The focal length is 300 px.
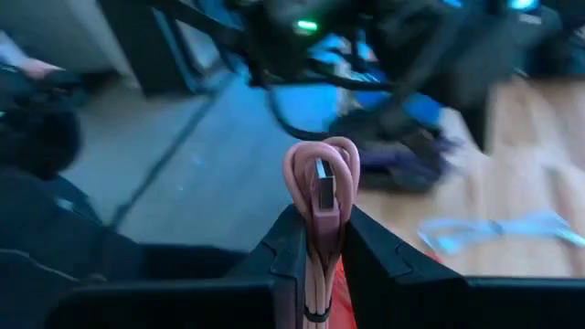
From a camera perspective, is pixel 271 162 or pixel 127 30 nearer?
pixel 271 162

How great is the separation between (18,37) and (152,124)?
205.9cm

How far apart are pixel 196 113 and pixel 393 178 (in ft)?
7.343

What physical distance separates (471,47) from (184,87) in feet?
9.117

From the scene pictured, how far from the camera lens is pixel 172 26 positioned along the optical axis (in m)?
2.466

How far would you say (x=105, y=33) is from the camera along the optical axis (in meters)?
2.939

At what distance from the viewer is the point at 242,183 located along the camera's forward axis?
1.741 m

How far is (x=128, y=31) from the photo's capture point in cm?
232.8

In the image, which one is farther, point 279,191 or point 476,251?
point 279,191

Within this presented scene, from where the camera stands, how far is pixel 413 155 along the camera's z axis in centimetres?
41.4

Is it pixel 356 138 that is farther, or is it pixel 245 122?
pixel 245 122

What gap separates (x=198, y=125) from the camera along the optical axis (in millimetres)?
2279

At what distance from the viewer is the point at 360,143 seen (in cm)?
22.9

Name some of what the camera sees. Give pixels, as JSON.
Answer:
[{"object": "coiled pink USB cable", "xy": [319, 174]}]

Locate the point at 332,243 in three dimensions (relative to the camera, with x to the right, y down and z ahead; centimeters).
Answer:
(1.1, 2.5, 9.6)

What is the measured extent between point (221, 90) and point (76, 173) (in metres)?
1.298

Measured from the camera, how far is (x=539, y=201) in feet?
1.270

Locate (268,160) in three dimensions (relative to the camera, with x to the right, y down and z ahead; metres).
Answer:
(-0.179, -0.036, 1.821)
